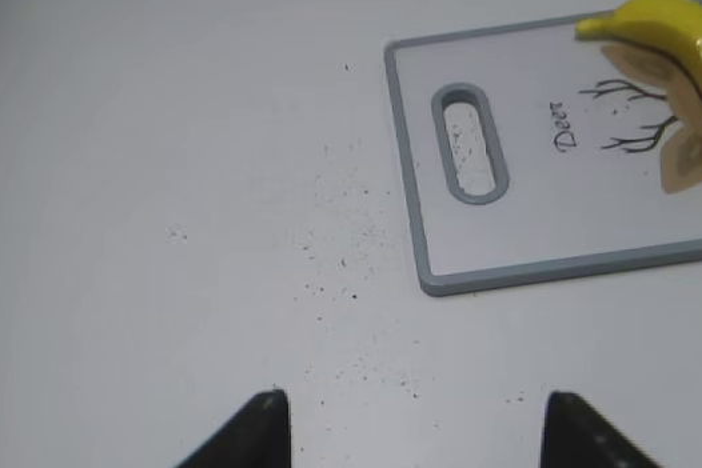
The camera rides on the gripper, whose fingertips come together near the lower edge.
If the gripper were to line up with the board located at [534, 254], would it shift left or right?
right
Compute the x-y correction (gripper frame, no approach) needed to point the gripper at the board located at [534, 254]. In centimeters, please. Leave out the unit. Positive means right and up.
(7.3, -5.5)
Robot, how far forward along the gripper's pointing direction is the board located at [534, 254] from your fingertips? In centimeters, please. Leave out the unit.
26.5
